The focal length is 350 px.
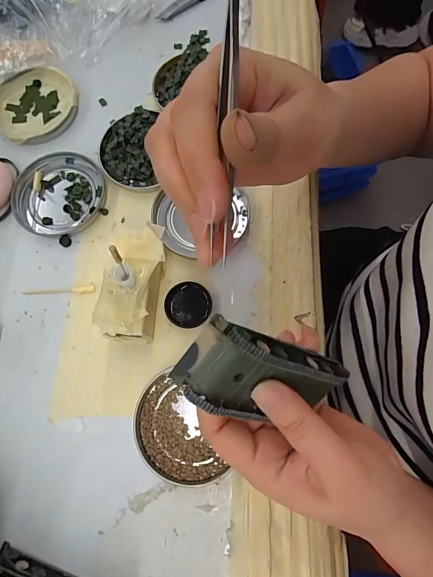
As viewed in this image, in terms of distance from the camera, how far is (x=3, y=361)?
271 millimetres

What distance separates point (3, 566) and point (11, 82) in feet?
1.30

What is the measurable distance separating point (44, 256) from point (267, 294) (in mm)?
189

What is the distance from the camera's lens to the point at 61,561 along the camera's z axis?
0.768 ft

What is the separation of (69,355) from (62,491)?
3.73 inches

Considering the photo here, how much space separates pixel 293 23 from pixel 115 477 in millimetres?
439

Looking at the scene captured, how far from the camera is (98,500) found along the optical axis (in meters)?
0.24

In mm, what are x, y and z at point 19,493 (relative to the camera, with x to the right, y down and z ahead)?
(-140, 145, 248)

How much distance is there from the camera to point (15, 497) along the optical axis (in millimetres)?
247

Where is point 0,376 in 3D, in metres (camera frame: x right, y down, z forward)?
(-0.166, 0.067, 0.269)

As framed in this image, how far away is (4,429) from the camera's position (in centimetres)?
25.8

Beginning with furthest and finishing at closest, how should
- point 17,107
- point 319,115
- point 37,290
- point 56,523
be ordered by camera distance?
point 17,107 → point 37,290 → point 56,523 → point 319,115

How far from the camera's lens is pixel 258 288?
0.909 ft

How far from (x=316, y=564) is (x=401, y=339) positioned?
0.518ft

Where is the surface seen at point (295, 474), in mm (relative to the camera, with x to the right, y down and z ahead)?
(42, 98, 185)

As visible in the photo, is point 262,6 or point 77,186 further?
point 262,6

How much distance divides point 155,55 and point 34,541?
1.397 ft

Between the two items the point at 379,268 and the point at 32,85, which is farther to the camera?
the point at 32,85

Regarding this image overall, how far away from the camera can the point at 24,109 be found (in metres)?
0.34

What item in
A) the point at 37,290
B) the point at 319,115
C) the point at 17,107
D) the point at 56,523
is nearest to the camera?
the point at 319,115

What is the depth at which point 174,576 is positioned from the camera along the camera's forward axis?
0.747 feet

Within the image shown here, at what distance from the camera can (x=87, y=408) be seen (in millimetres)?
257
